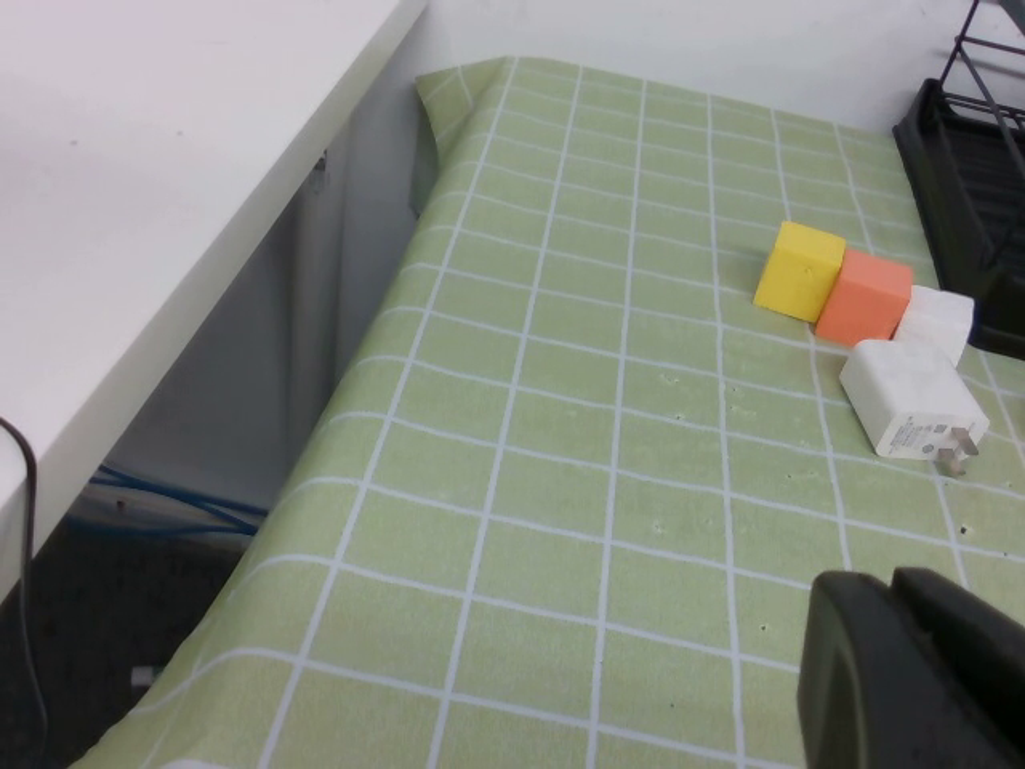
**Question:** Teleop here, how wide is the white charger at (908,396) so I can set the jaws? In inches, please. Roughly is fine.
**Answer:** 2 inches

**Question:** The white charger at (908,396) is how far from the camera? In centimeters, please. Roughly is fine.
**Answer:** 43 centimeters

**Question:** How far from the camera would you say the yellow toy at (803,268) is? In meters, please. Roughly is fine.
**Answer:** 0.50 meters

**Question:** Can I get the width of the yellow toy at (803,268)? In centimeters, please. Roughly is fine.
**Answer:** 3 centimeters

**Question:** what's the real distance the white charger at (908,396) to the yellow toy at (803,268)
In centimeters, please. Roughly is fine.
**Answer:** 10 centimeters

